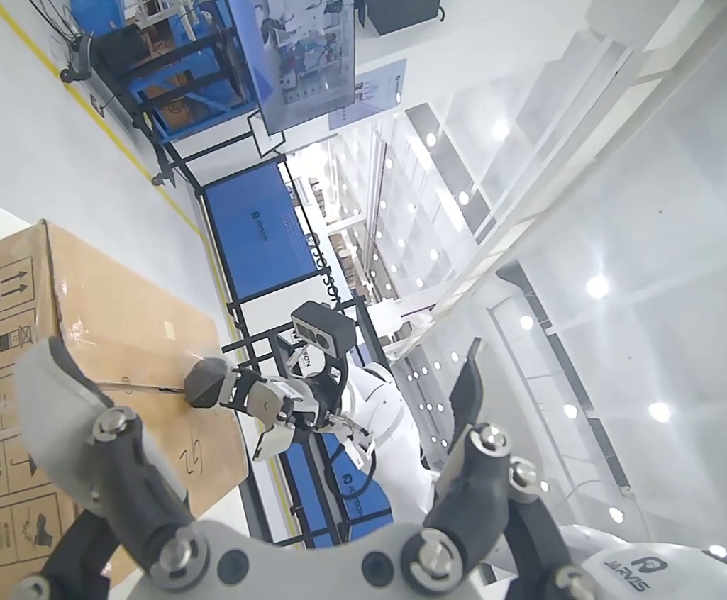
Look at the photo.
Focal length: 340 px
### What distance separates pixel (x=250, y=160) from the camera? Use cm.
Depth: 358.2cm.

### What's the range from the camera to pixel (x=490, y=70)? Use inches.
I'd say 156.4in.

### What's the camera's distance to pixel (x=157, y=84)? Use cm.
Pixel (x=157, y=84) sits about 236.8cm away.

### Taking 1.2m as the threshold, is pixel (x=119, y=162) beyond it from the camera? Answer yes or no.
yes

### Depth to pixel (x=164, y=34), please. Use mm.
Maybe 2308mm.

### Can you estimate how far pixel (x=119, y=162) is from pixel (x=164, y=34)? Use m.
It's about 1.071m.

